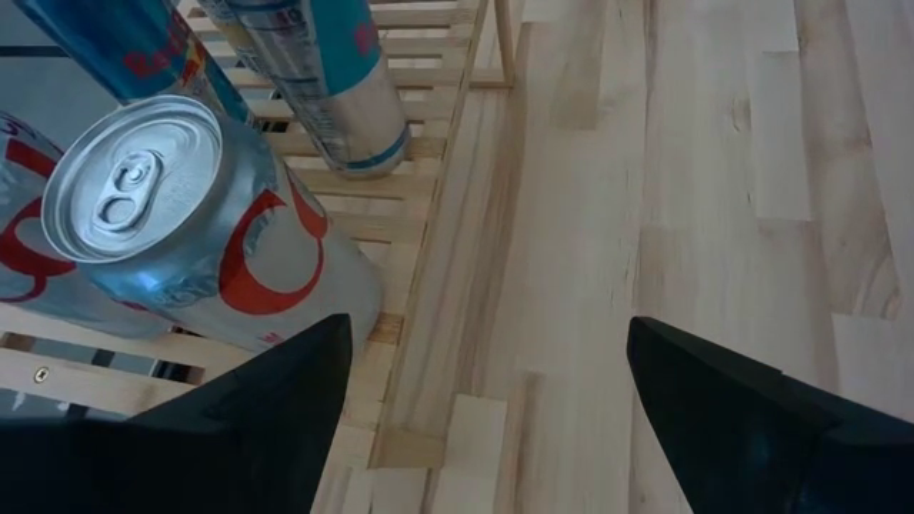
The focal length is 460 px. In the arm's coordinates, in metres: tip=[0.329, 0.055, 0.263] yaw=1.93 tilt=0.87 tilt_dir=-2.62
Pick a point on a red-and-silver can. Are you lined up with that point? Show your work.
Red-and-silver can: at (43, 283)
Going straight down, the gripper lands at: (544, 462)
Offset right in the image ≈ -0.180 m
Offset up in the image ≈ 0.043 m
Image right, in the arm's axes = (cos(yaw), sin(yaw)) = (cos(1.93), sin(1.93)) = (-0.352, 0.936)
Image up, in the arm's axes = (-sin(yaw), cos(yaw)) = (-0.936, -0.352)
Move = offset right · image right + offset up · image up = -0.180 · (-0.352, 0.936) + 0.043 · (-0.936, -0.352) = (0.023, -0.184) m
Target = tip + move = (0.329, 0.055) + (0.023, -0.184) = (0.352, -0.129) m
Length of the move = √(0.023² + (-0.184)²) = 0.185 m
Lined up (within 0.02 m)? 0.185 ≥ 0.02, so no
